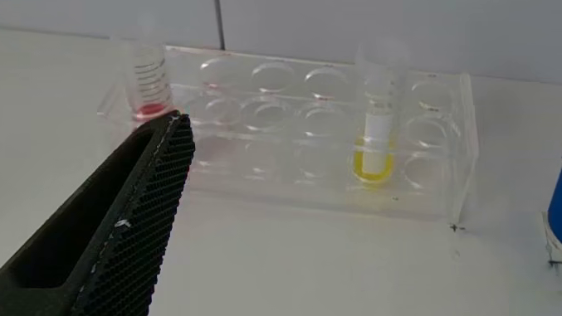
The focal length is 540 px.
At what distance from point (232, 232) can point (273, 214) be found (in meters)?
0.03

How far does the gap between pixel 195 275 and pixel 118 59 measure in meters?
0.24

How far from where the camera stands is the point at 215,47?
51.2 cm

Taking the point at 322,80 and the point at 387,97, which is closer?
the point at 387,97

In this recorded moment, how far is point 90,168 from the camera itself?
416 millimetres

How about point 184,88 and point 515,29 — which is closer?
point 184,88

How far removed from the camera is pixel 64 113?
18.03 inches

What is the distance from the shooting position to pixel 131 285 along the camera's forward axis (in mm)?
96

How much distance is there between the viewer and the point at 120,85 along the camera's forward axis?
38.1 centimetres

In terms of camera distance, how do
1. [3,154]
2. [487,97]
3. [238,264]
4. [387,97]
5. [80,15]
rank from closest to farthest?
[387,97] → [238,264] → [3,154] → [487,97] → [80,15]

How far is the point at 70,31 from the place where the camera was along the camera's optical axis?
0.53 m

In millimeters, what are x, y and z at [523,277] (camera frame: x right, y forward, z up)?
(158, 337, -78)

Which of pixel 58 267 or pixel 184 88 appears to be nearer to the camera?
pixel 58 267

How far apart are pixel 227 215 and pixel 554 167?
253mm

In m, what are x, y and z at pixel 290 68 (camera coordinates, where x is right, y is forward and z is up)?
(0.008, 0.380, 0.063)

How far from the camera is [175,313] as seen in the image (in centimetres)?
33.3

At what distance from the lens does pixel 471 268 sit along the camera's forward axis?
0.34 metres

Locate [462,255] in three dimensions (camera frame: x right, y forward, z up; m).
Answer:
(0.122, 0.351, -0.065)

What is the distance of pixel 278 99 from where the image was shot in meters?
0.38

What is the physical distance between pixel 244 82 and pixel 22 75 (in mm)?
221

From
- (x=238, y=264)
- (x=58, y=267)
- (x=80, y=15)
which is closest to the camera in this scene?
(x=58, y=267)

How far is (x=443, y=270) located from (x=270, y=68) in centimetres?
18.1

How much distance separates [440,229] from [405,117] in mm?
85
